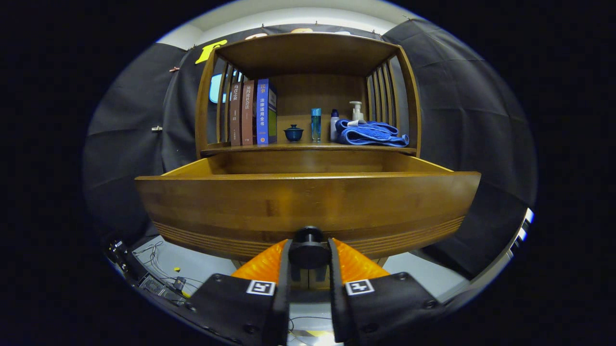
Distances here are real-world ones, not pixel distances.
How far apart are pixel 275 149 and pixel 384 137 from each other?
253 millimetres

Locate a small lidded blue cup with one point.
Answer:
(293, 132)

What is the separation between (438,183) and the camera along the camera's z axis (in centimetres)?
13.5

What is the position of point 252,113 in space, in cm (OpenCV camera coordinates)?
(-19.1, -24.4, 44.3)

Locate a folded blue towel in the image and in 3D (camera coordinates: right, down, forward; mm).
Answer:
(370,134), at (136, -121, 338)

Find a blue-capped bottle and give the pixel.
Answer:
[333, 121]

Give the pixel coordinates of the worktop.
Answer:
(308,147)

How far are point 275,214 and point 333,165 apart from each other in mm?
239

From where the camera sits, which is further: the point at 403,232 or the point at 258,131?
the point at 258,131

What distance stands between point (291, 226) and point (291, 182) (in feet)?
0.163

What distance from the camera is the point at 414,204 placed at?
141 mm

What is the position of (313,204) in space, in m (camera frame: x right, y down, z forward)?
(0.001, 0.025, 0.135)

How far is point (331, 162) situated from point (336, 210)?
0.225 metres

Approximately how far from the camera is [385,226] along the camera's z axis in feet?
0.479

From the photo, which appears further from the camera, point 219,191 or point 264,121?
point 264,121

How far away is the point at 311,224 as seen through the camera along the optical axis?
5.55 inches

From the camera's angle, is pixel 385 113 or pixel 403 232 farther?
pixel 385 113

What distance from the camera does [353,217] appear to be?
141 mm

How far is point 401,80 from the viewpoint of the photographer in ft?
2.322

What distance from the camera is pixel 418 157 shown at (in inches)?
12.44

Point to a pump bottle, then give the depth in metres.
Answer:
(356, 112), 0.514 metres

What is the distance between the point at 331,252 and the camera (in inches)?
4.30
